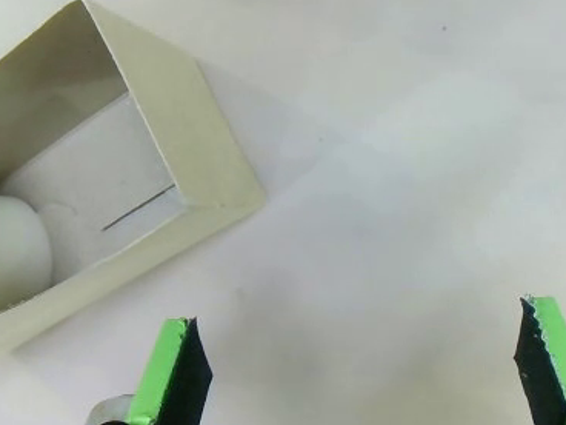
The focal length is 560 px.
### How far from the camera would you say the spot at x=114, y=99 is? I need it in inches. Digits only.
10.8

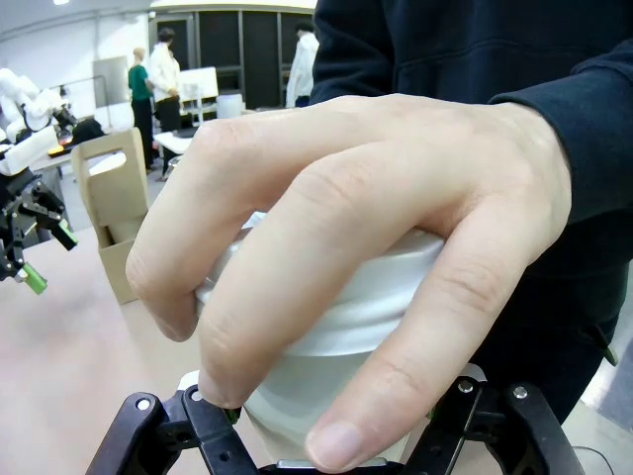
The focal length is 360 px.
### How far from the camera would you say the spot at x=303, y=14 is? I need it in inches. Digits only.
255.9

